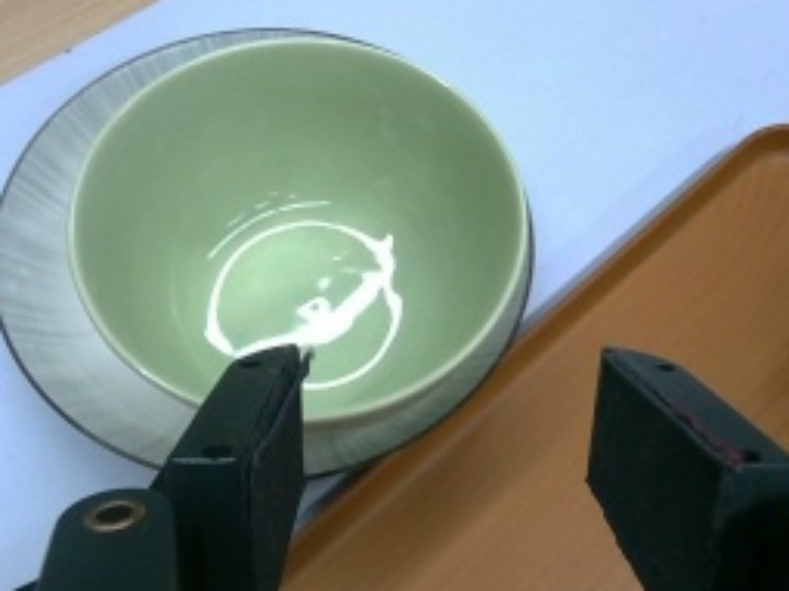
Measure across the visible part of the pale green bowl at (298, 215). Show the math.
Actual span ≈ 12.8 cm
Opposite edges: (69, 230), (527, 230)
Span in pixels = 527 - 69 = 458 px
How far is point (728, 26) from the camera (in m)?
0.323
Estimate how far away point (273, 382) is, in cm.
9.3
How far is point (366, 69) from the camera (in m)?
0.213
